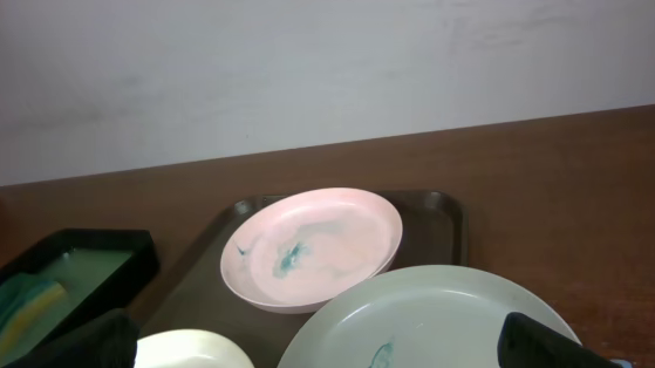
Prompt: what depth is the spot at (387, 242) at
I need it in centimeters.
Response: approx. 38.4 centimeters

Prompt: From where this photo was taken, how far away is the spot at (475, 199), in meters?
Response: approx. 0.427 meters

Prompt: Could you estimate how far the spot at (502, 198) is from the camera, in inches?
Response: approx. 16.5 inches

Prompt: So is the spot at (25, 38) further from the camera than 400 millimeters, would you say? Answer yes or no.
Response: yes

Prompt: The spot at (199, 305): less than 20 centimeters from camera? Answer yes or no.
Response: no

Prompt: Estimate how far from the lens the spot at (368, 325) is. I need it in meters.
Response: approx. 0.288 meters

